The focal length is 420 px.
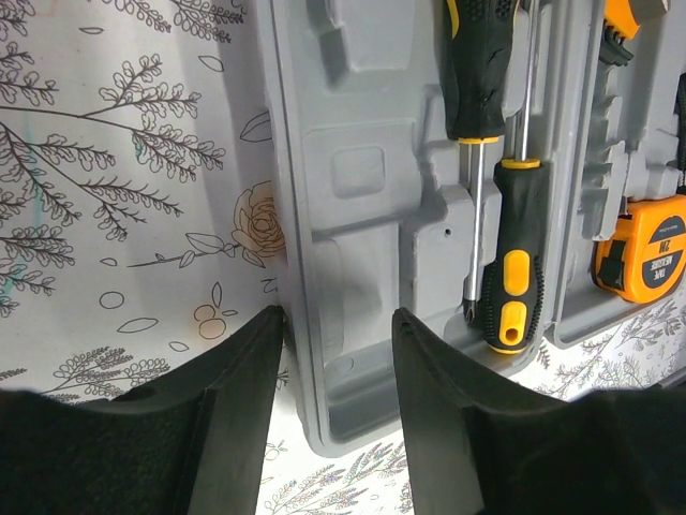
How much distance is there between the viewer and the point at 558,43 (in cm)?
14.8

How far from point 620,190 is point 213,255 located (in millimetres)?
184

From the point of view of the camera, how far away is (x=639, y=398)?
3.4 centimetres

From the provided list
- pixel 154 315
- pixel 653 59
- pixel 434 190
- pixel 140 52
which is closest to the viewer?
pixel 140 52

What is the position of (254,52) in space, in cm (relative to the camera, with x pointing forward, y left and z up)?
(12.1, 2.7, 6.2)

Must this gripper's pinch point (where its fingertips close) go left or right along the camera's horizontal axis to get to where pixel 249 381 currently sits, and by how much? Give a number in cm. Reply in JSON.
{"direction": "left", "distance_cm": 1.9}

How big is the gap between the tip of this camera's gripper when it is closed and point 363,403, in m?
0.04

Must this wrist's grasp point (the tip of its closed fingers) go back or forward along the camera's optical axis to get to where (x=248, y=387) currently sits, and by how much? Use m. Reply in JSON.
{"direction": "back", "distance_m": 0.052}

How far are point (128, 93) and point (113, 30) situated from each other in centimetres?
1.5

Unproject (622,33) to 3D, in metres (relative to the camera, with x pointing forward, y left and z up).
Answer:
(0.174, -0.117, 0.096)

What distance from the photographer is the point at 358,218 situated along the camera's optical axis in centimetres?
14.5

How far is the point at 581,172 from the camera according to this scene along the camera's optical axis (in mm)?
169

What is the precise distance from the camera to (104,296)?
121mm

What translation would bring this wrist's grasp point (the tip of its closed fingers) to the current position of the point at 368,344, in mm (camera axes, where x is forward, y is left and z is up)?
(12, -13, -13)

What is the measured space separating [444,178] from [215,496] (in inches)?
4.75

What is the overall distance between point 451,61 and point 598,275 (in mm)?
153

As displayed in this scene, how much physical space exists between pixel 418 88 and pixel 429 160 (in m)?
0.02

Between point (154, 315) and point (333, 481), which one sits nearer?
point (154, 315)

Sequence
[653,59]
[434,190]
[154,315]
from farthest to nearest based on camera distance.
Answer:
[653,59] → [434,190] → [154,315]

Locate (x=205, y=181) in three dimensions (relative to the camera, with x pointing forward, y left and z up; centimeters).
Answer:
(12.5, 4.2, 2.4)

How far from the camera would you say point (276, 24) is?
10.2 cm

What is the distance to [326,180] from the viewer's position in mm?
135

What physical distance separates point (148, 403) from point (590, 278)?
0.768 feet

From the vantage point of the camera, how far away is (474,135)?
14.2cm

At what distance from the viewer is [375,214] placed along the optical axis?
0.483 feet

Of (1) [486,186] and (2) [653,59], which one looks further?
(2) [653,59]

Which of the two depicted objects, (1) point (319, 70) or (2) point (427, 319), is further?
(2) point (427, 319)
